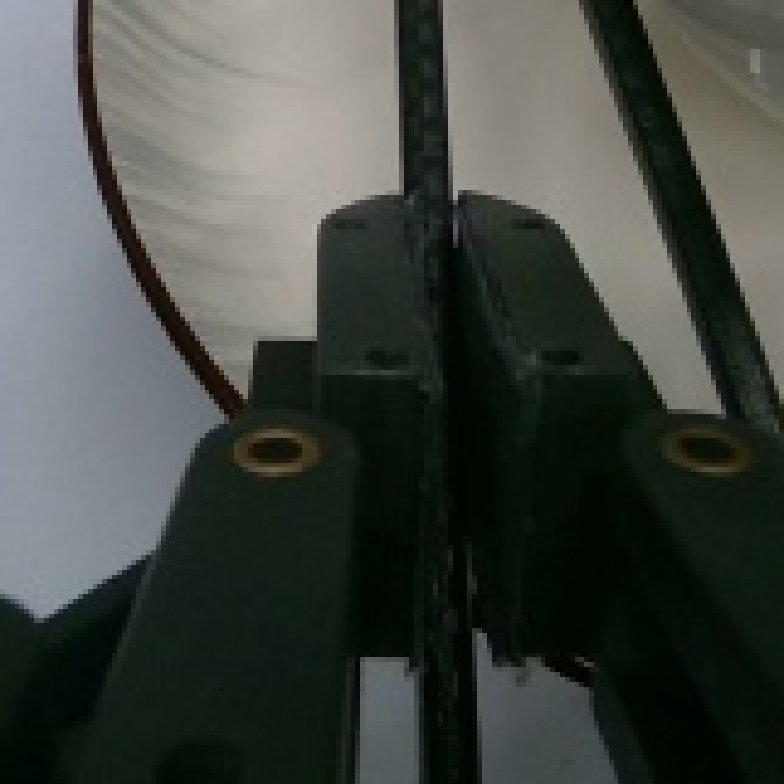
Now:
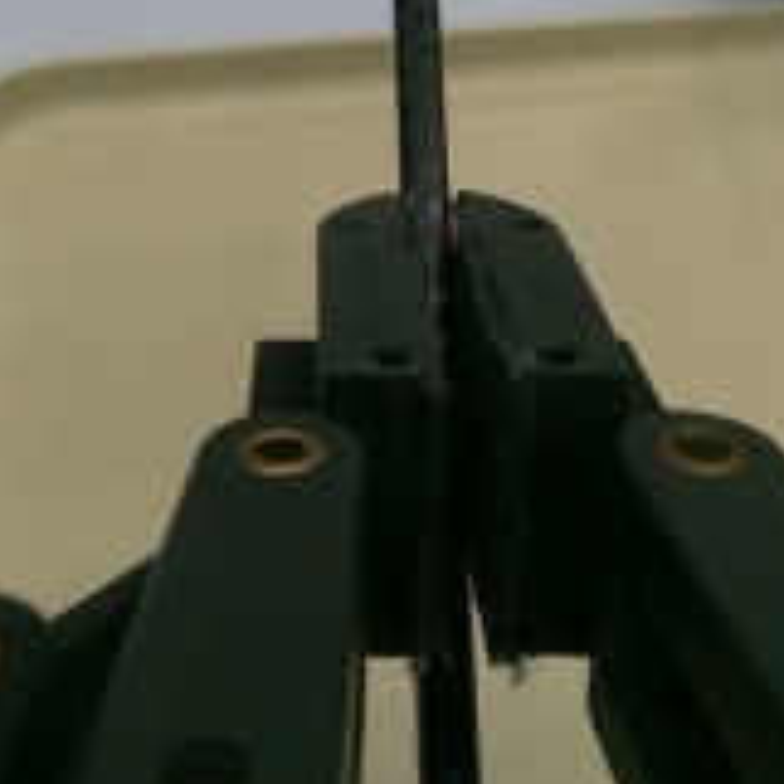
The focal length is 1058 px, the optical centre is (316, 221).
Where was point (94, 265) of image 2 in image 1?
out of view
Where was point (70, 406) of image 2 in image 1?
out of view
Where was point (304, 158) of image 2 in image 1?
out of view
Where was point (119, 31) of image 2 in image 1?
out of view
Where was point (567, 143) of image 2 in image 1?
out of view
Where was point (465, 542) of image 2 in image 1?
on the gripper
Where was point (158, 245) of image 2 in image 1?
out of view
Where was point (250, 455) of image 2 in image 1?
on the gripper
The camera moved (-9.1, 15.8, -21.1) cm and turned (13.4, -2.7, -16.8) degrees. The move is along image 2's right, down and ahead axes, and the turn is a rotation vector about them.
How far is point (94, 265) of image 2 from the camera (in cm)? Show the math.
Same point in image 1: out of view, so can't triangulate
Estimated depth ≈ 20.7 cm
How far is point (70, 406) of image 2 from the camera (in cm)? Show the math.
Same point in image 1: out of view, so can't triangulate
Estimated depth ≈ 18.5 cm
